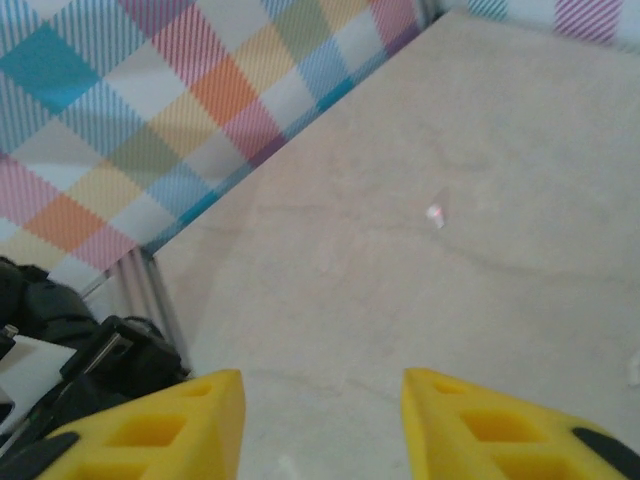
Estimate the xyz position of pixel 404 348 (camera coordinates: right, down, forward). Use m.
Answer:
(0.095, 0.114, 0.419)

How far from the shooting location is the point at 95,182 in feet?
2.104

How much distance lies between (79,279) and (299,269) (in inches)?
17.98

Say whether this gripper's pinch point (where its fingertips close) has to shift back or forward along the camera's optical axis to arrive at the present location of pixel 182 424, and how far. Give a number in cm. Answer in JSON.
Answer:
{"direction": "back", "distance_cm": 2.4}

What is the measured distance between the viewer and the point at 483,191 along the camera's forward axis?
1.572ft

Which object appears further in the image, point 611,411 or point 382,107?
point 382,107

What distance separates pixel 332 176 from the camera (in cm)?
61.2

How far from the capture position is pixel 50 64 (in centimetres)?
52.6

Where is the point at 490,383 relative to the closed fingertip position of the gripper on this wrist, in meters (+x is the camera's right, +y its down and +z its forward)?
(0.163, 0.098, 0.273)

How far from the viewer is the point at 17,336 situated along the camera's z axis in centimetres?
16.1

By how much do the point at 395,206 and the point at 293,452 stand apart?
0.320 metres

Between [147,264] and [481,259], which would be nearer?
[481,259]

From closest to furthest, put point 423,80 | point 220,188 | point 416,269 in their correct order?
point 416,269 < point 423,80 < point 220,188

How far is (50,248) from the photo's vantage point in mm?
666

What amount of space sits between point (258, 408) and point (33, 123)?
19.81 inches

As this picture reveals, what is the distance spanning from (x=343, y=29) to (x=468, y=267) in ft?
1.668

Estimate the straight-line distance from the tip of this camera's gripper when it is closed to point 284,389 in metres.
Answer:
0.387

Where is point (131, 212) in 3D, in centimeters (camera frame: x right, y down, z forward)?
(-33.0, -5.2, 70.3)

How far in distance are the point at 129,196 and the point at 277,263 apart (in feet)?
1.035

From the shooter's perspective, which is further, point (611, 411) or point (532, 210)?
point (532, 210)

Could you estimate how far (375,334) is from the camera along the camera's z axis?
441mm

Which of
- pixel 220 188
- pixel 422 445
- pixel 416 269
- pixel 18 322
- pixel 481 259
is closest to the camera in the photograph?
pixel 422 445

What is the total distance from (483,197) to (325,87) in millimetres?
415

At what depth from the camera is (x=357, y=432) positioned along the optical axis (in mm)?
393

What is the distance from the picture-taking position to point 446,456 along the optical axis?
0.203 feet

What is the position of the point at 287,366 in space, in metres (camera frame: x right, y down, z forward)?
(-0.033, 0.149, 0.467)

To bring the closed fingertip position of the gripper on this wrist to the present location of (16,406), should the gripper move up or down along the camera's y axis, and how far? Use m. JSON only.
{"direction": "down", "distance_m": 0.034}
